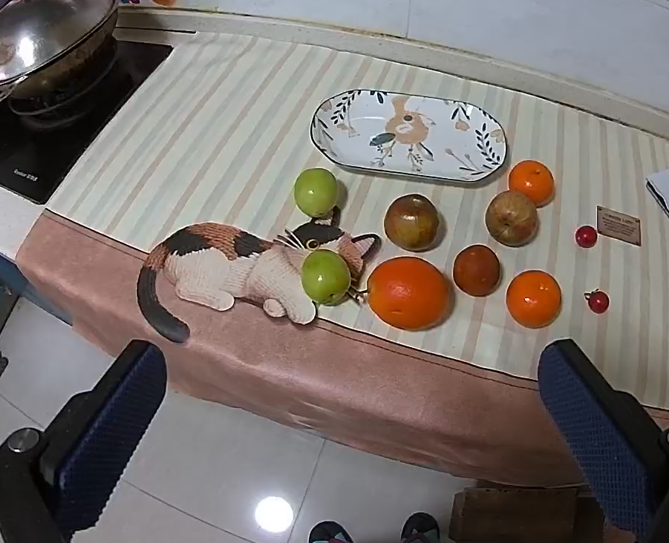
The plate at [409, 136] is how far from the camera? -> approx. 25 inches
Point [144, 193]: less than 47 inches from camera? Answer yes or no. -> yes
Estimate, in the real 3D scene, the distance from point [373, 449] to the plate at [409, 136]. -> approx. 18 inches
camera to point [373, 449] distance pls -> approx. 25 inches
